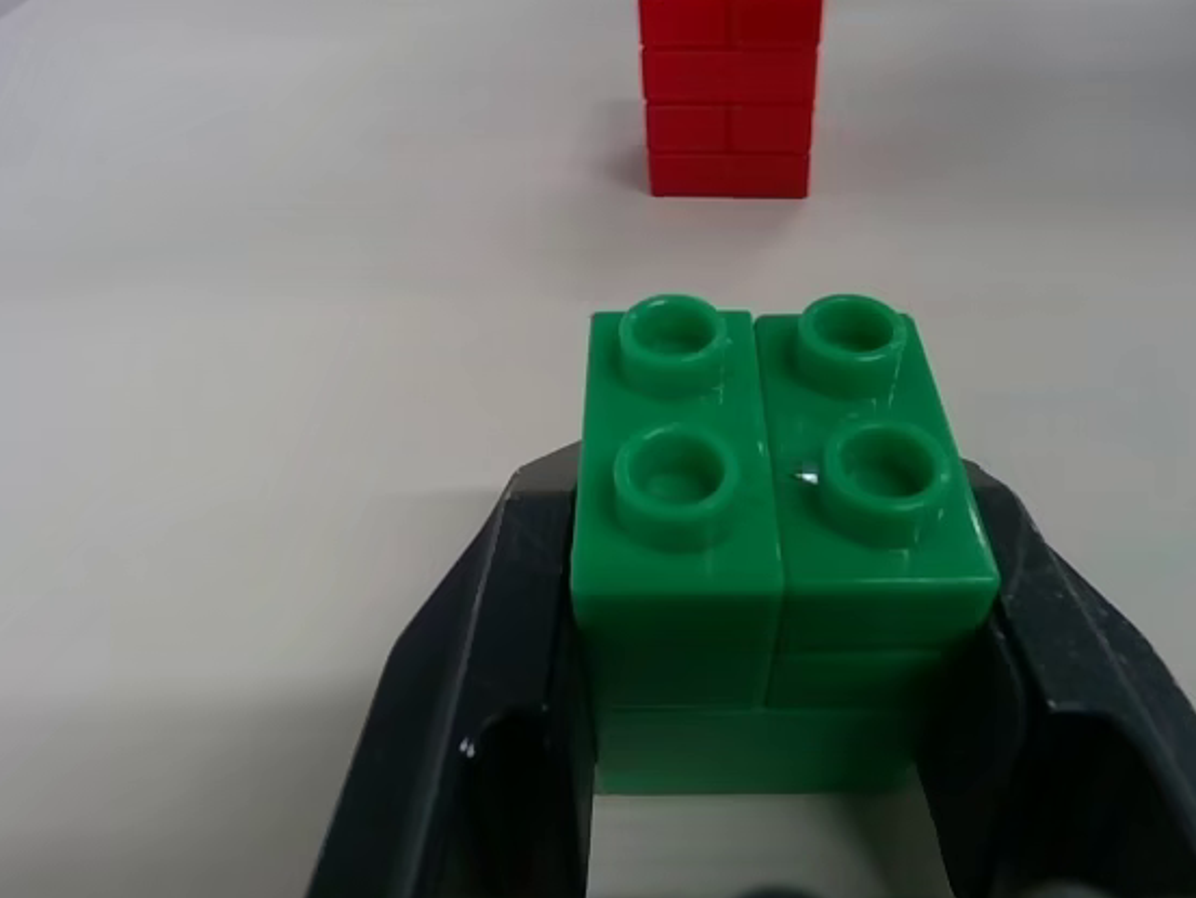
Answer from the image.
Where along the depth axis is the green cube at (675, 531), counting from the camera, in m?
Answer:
~0.064 metres
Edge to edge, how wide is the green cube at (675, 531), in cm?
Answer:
~1.5 centimetres
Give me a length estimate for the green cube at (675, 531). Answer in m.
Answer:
~0.037 metres
